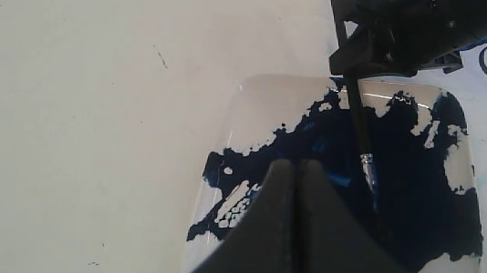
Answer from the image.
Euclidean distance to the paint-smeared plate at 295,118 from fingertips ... 34.1 centimeters.
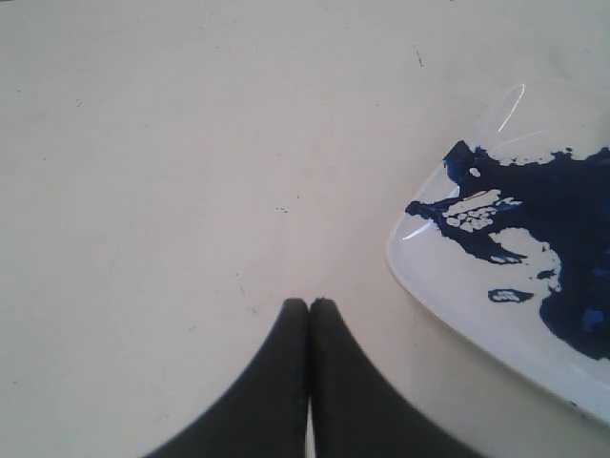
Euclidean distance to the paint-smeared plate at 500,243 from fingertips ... 20.2 centimeters.
